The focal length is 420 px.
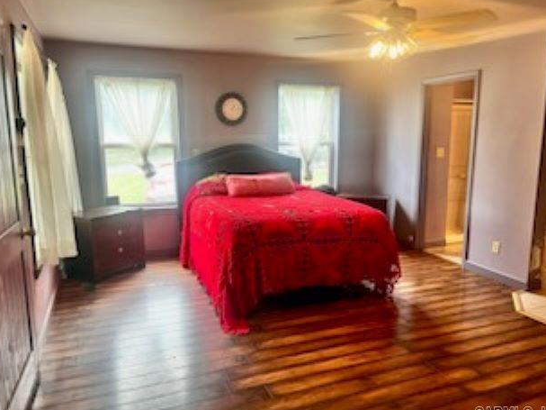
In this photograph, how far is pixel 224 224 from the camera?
3.42m

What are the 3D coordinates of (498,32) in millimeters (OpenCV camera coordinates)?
(2112, -1607, 3875)

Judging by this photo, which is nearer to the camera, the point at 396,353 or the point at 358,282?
the point at 396,353

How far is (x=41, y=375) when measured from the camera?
254 cm

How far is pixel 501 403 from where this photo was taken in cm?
224

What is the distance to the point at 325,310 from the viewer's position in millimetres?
3483

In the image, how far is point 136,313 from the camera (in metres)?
3.45

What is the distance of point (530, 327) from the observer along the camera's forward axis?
3.15m

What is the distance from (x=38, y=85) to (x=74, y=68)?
1781mm

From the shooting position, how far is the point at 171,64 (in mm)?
4880

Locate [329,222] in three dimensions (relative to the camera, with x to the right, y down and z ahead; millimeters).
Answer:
(486, 147, 3557)

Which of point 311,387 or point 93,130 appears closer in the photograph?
point 311,387

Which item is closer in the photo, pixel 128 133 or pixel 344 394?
pixel 344 394

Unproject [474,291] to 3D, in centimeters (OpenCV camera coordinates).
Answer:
(190, 82, 390)

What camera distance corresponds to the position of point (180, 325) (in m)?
3.21

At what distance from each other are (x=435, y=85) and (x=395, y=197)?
60.1 inches

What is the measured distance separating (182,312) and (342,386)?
1.57 metres

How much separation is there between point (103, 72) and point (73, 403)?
355 cm

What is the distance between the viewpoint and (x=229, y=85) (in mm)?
5150

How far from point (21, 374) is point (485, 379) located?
2.58 m

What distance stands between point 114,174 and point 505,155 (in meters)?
4.23

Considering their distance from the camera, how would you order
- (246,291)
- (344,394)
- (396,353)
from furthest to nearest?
(246,291) > (396,353) > (344,394)

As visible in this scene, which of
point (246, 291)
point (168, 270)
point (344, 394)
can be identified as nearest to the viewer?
point (344, 394)
